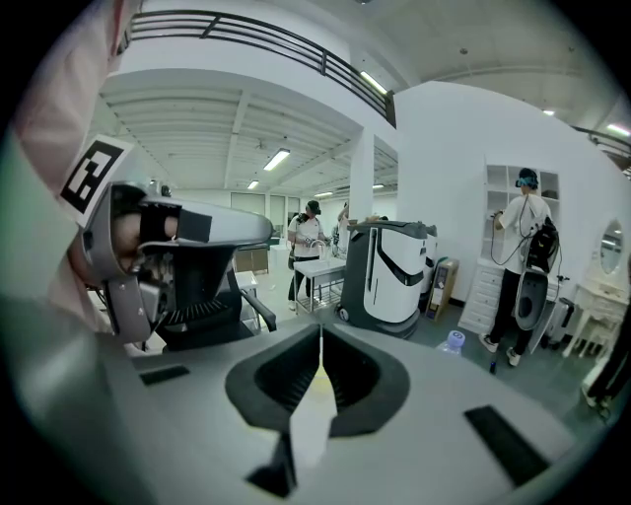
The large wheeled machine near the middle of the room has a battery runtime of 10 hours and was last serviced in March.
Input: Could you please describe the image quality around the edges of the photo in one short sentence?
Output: The edges are dark and blurred, with strong fisheye distortion.
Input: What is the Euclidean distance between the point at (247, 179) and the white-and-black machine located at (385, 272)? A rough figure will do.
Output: roughly 5.1 m
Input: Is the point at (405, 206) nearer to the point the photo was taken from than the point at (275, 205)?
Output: Yes
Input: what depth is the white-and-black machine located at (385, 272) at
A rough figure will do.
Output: The white-and-black machine located at (385, 272) sits about 1.1 m away.
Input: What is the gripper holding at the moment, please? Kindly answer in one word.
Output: Nothing
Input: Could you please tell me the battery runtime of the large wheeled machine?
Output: 10 hours
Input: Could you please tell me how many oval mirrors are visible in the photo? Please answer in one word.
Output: One
